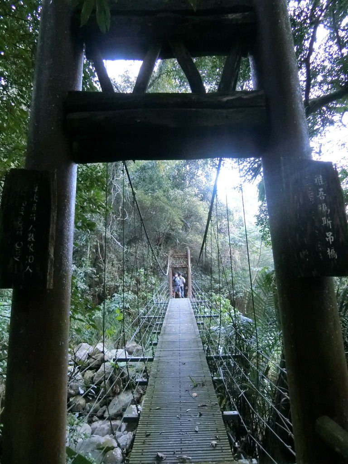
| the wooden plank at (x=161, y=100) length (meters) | 1.53 |
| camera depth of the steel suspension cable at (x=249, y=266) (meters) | 3.19 |
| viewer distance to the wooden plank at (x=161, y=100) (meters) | 2.46 |
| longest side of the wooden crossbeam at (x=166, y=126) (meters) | 1.53 |
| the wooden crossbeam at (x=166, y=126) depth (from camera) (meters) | 2.44 |
